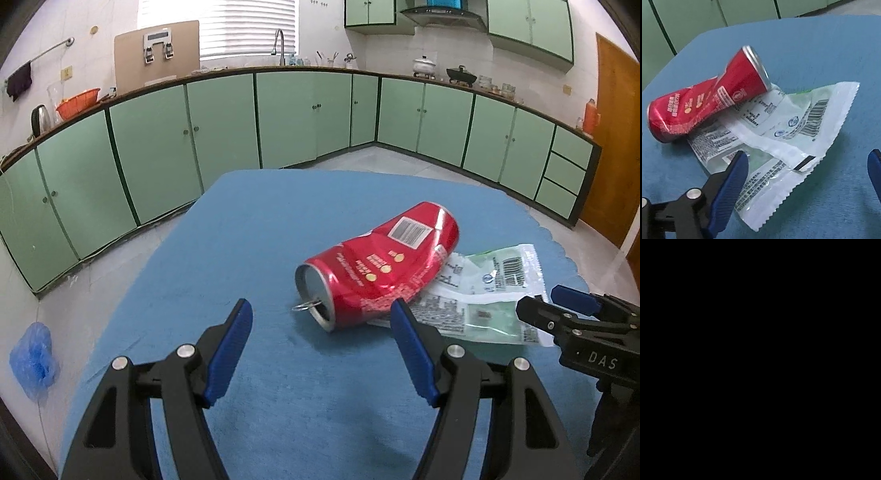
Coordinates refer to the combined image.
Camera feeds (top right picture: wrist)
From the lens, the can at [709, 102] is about 18.8 cm away.
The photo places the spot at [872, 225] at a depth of 10.5 cm.
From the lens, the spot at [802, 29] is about 31.9 cm away.
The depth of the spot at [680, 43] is 133.0 cm.
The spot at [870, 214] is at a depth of 11.1 cm.
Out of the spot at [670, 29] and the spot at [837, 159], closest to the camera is the spot at [837, 159].
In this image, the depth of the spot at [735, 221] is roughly 14.5 cm.
